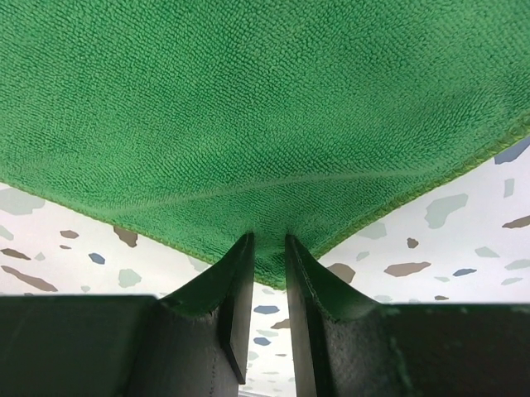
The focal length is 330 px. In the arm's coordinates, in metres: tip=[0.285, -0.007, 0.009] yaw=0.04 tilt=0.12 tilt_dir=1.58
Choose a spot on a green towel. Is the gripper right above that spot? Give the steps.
Green towel: at (194, 124)
Going straight down, the gripper lands at: (268, 242)
Error right in the image ≈ -0.024 m
Error up in the image ≈ 0.060 m
Image right, in the arm's axes = (cos(yaw), sin(yaw)) = (cos(0.04), sin(0.04)) = (0.999, 0.040)
Image up, in the arm's axes = (-sin(yaw), cos(yaw)) = (-0.040, 0.999)
Move = error right × image right + error up × image up = -0.024 × (0.999, 0.040) + 0.060 × (-0.040, 0.999) = (-0.026, 0.059) m
Target = tip + move = (0.285, -0.007) + (-0.026, 0.059) = (0.259, 0.052) m
Length of the move = √((-0.026)² + 0.059²) = 0.064 m
Lined up (within 0.02 m)? 0.064 ≥ 0.02, so no
